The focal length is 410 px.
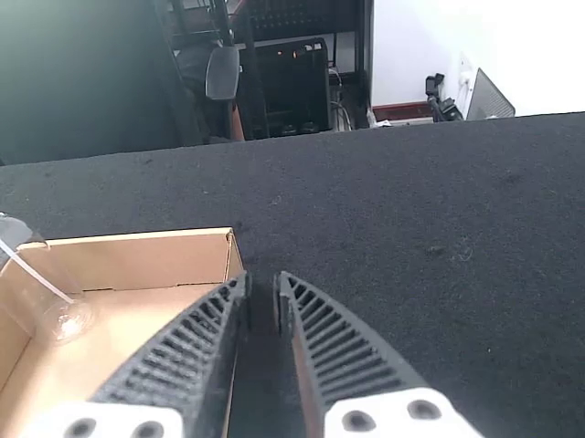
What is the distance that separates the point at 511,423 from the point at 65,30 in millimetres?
632

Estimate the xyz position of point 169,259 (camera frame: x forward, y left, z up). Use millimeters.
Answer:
(269, 76, -30)

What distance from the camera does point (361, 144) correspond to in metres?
0.39

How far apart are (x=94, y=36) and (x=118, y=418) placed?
60.5 cm

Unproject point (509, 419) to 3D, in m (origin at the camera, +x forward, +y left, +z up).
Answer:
(0.210, -0.113, -0.104)

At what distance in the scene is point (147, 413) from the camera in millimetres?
73

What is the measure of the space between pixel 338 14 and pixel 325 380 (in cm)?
200.9

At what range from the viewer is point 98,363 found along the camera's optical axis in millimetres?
258

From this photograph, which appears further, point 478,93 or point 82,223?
point 478,93

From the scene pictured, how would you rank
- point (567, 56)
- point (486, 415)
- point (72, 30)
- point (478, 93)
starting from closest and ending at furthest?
point (486, 415)
point (72, 30)
point (567, 56)
point (478, 93)

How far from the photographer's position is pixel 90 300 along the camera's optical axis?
0.29m

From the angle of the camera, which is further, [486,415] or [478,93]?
[478,93]

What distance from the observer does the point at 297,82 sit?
1.78 meters

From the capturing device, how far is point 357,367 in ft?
0.29

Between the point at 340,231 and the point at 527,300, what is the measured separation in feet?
0.42

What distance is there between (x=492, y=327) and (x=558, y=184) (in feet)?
0.48

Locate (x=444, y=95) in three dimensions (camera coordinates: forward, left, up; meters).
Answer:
(1.571, -0.595, 0.449)

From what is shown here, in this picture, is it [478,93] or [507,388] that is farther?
[478,93]

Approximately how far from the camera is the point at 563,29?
735 mm

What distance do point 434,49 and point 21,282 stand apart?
1.76 meters

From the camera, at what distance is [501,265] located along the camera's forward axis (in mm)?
276

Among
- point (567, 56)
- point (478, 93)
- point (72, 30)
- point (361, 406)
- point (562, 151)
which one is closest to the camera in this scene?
point (361, 406)

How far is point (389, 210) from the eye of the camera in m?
0.33
